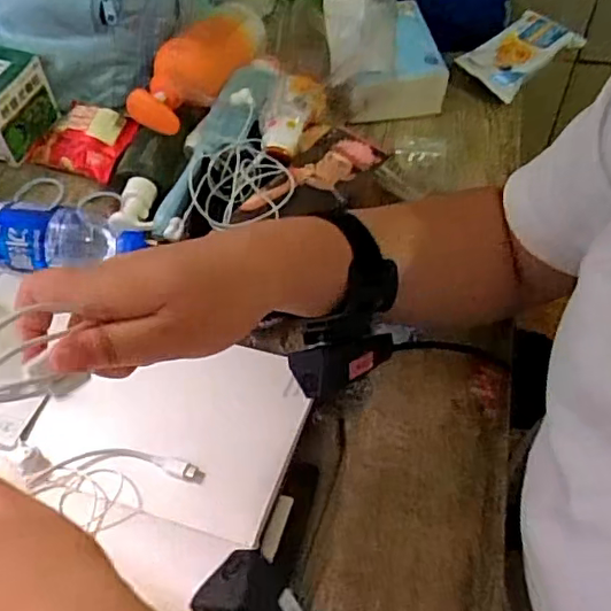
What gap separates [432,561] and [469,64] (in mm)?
507

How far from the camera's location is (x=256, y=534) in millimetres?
389

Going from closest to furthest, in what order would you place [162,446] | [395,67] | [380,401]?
1. [162,446]
2. [380,401]
3. [395,67]

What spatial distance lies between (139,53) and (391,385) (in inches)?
17.35

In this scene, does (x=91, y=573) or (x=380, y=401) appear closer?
(x=91, y=573)

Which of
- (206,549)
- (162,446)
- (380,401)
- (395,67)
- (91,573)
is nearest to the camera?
(91,573)

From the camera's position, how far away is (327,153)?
0.571m

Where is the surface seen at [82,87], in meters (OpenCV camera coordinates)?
(-0.240, -0.233, 0.684)

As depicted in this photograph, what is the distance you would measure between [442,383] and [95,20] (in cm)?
46.8

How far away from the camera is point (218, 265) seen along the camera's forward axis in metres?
0.327

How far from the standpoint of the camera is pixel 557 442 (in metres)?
0.343

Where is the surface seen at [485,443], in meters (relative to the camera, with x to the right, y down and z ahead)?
(0.127, 0.098, 0.458)

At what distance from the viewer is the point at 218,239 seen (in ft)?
1.126

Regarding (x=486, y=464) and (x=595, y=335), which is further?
(x=486, y=464)

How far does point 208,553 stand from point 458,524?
0.163 metres

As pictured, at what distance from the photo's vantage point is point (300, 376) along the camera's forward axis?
388 millimetres

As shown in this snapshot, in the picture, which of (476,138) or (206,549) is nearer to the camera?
(206,549)

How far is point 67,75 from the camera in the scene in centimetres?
66.8

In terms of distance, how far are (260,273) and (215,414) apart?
0.143 metres

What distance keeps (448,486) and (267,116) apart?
0.361 m

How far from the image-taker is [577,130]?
0.396 m

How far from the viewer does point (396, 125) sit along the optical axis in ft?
2.165

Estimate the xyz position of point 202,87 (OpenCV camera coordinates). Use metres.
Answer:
(-0.101, -0.215, 0.629)
